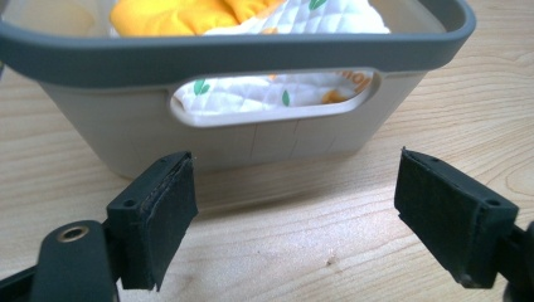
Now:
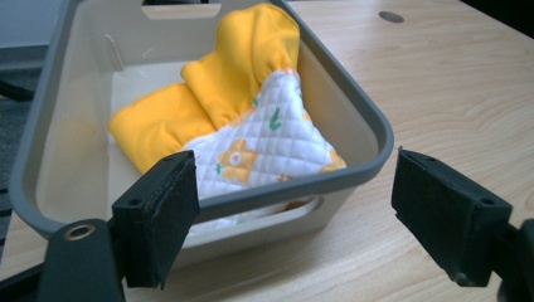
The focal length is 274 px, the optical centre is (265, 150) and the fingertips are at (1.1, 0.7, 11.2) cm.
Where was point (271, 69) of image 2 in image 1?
out of view
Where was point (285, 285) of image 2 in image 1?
[312, 205]
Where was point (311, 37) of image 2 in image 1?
out of view
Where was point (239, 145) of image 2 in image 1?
[269, 32]
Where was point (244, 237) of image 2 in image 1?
[272, 131]
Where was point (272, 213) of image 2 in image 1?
[309, 104]
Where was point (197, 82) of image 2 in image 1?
out of view
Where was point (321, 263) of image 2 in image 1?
[353, 188]
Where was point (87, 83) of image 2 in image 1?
out of view
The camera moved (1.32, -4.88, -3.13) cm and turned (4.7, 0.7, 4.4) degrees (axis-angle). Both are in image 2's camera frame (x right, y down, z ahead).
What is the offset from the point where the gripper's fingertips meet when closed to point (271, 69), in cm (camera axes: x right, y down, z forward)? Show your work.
Match in image 1: out of view, so can't triangulate
Estimated depth ≈ 18.7 cm
Right of the camera = (x − centre x) × depth ÷ focal length = (271 − 265) × 18.7 ÷ 274 = 0.4 cm
Down from the camera = (y − centre y) × depth ÷ focal length = (69 − 150) × 18.7 ÷ 274 = -5.5 cm
Offset = (right, down, depth) − fingertips = (0.4, -5.5, 18.7) − (1.1, 0.7, 11.2) = (-0.7, -6.2, 7.5) cm
Would the fingertips close on that exact spot? no
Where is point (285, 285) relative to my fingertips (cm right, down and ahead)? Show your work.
Match in image 1: (312, 205)
Lens distortion: small
Without the rotation = (312, 205) rotated by (-4.7, -0.7, -4.4) degrees = (314, 225)
Parallax in y = 225 − 285 = -60 px
Pixels from centre = 225 − 150 = 75 px
Depth = (focal length × move down − pixels from centre × move ahead) ÷ parallax = (274 × (-4.88) − 75 × (-3.13)) ÷ (-60) = (-1337.12 − (-234.75)) ÷ (-60) = -1102.37 ÷ (-60) = 18.4 cm
Right of the camera = (x − centre x) × depth ÷ focal length = (285 − 265) × 18.4 ÷ 274 = 1.3 cm
Down from the camera = (y − centre y) × depth ÷ focal length = (285 − 150) × 18.4 ÷ 274 = 9.1 cm
Offset = (right, down, depth) − fingertips = (1.3, 9.1, 18.4) − (1.1, 0.7, 11.2) = (0.2, 8.4, 7.2) cm
Would the fingertips close on that exact spot? no
